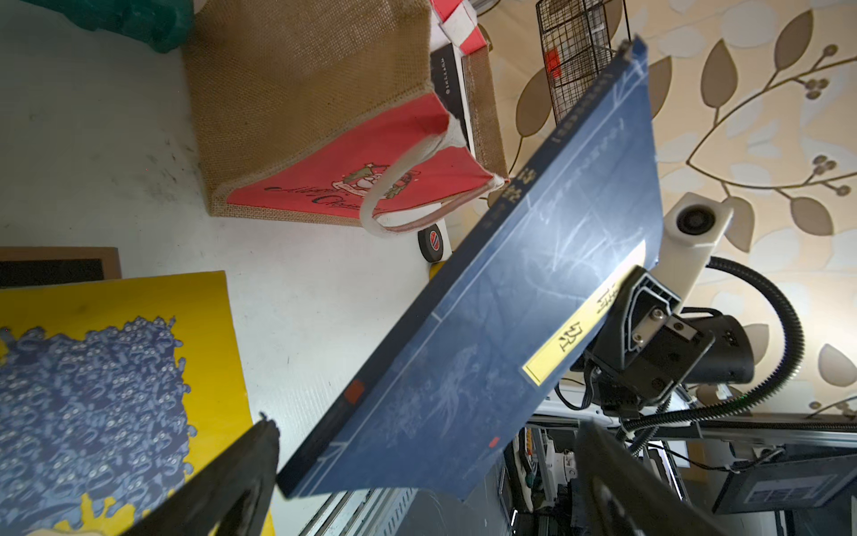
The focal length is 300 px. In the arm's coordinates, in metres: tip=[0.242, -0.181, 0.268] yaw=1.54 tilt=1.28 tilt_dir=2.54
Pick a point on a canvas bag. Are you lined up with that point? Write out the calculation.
Canvas bag: at (319, 112)
Spot straight below the gripper: (369, 435)
Error right in the picture ≈ 0.005 m (as if seen from straight overhead; perspective puts the point's pixel left of the landing spot)
Error up in the picture ≈ 0.213 m
Picture right, in the arm's axes = (cos(yaw), sin(yaw)) = (cos(1.54), sin(1.54)) = (0.031, 1.000)
Picture up, in the arm's axes = (-sin(yaw), cos(yaw)) = (-1.000, 0.031)
Move = error right · picture right + error up · picture up = 0.005 · (0.031, 1.000) + 0.213 · (-1.000, 0.031) = (-0.213, 0.012) m
New position = tip + move = (0.242, -0.181) + (-0.213, 0.012) = (0.029, -0.169) m
Distance to move = √((-0.213)² + 0.012²) = 0.213 m
Lined up (within 0.02 m)? 0.213 ≥ 0.02, so no
